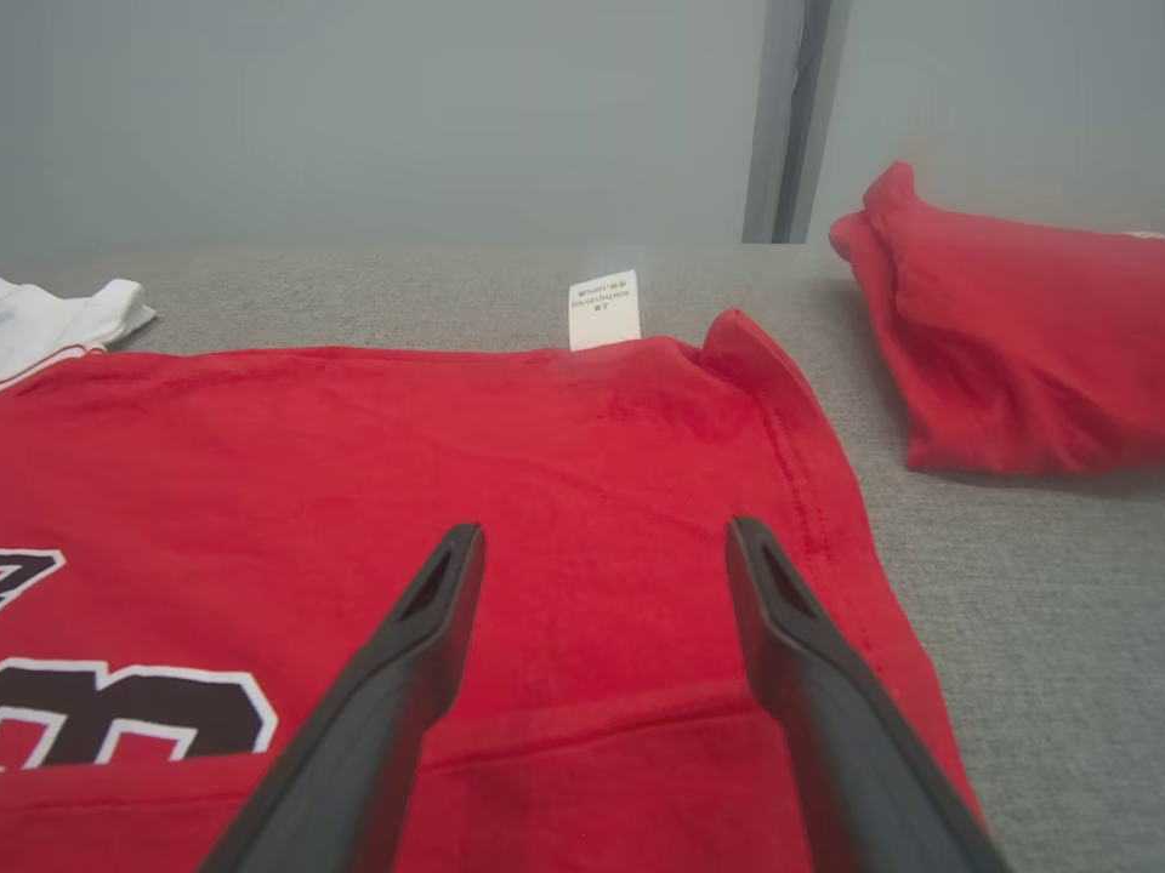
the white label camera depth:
21.6 centimetres
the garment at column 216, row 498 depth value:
17.2 centimetres
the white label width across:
2.5 centimetres
